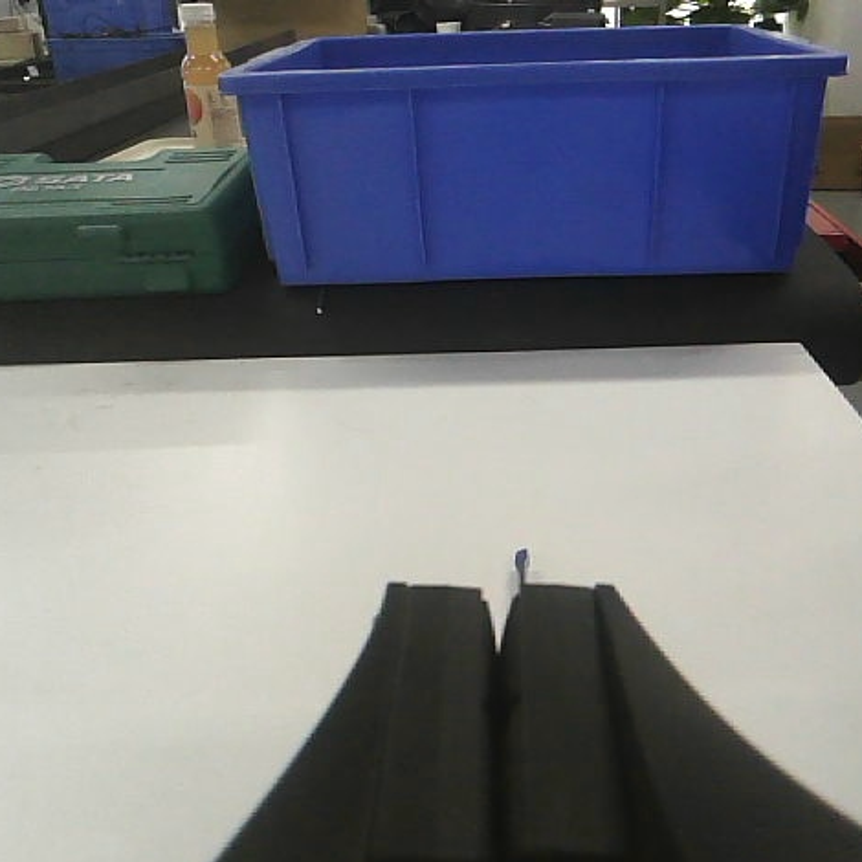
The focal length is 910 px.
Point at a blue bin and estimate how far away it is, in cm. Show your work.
Location: (626, 151)
Edges: (254, 161), (815, 146)
Size in pixels = √((815 - 254)² + (161 - 146)²) = 561 px
True size ≈ 43.9 cm
Depth = focal length × true size / size in pixels = 910 × 43.9 / 561 = 71.2 cm
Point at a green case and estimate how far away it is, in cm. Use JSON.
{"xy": [15, 228], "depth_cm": 73.6}
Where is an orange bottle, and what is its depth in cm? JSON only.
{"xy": [215, 120], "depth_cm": 116.3}
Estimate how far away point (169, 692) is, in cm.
40.2
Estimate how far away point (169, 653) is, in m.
0.424
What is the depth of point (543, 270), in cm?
76.3
